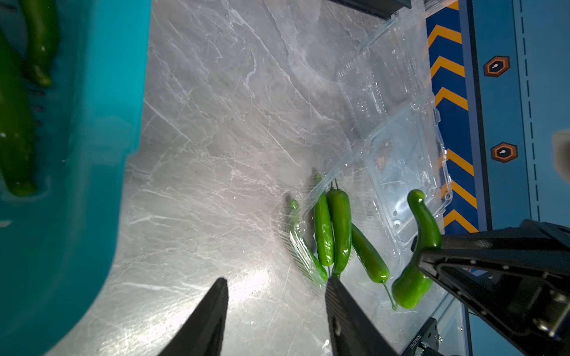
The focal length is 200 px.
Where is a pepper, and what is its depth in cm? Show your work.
Pixel: (412, 284)
Opposite edges: (408, 308), (426, 207)
Size in pixels = sqrt((426 - 408)**2 + (308 - 207)**2) = 103 px
Physical size ~ 8.6 cm
Distance = focal length * physical size / size in pixels = 200 * 8.6 / 103 = 16.7 cm
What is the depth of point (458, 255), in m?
0.145
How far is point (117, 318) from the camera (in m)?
0.145
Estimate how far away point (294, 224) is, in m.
0.241
